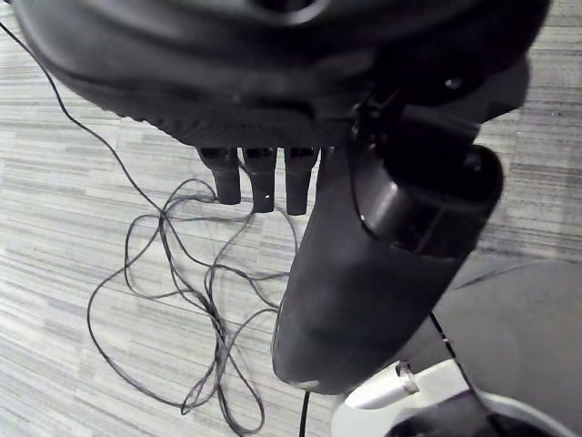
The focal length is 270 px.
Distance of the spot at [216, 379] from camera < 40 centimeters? no
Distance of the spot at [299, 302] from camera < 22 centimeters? yes
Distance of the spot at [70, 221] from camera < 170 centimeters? yes
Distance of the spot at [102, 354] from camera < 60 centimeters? no
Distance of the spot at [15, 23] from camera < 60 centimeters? no
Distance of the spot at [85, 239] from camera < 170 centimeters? yes
